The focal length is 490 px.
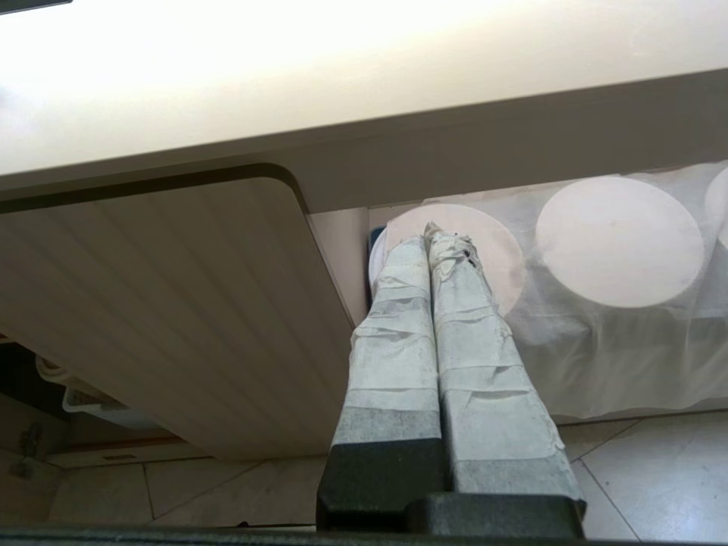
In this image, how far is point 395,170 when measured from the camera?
0.405 meters

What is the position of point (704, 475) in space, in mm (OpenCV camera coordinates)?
(710, 424, 960)

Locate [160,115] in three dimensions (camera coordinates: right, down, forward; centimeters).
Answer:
(-16.3, -12.7, 39.7)

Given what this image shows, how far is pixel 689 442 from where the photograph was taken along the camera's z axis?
100.0cm

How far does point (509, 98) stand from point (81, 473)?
4.388 ft

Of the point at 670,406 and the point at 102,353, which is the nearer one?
the point at 102,353

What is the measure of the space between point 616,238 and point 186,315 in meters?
0.641

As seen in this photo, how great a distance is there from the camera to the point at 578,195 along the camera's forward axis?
2.643 feet

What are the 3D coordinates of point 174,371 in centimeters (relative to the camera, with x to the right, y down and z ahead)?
(-27.5, 14.5, 71.8)

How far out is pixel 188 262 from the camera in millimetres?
495

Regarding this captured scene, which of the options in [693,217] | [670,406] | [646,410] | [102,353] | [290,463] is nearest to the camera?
[102,353]

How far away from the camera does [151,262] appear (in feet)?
1.613

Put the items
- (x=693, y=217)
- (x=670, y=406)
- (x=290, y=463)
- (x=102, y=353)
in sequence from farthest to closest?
(x=290, y=463) → (x=670, y=406) → (x=693, y=217) → (x=102, y=353)

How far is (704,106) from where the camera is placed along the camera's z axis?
0.352 metres

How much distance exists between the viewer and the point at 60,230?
448 millimetres

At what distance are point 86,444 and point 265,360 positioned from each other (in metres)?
0.775

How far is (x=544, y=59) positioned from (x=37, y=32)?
1.712 feet

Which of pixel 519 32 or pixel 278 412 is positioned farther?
pixel 278 412

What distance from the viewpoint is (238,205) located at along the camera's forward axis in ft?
1.396

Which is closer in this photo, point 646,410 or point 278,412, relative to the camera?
point 278,412

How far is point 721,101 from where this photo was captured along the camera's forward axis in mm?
348

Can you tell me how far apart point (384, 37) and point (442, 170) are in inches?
4.84

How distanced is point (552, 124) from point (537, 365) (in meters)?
0.483
